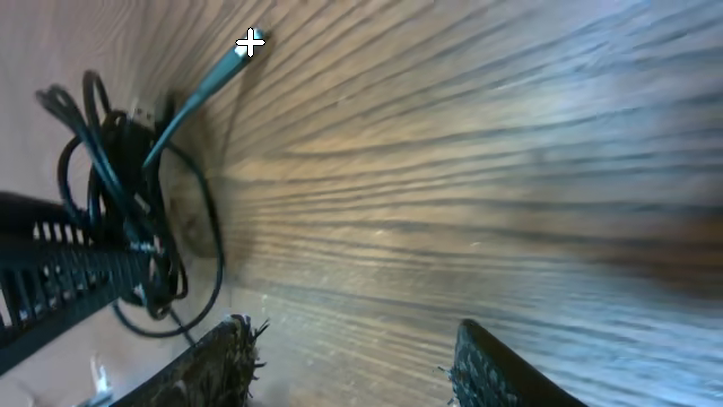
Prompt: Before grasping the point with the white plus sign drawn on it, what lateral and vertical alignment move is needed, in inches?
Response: About 2.1 inches left and 2.7 inches up.

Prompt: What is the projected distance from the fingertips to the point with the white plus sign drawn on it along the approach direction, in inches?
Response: The point with the white plus sign drawn on it is 4.8 inches ahead.

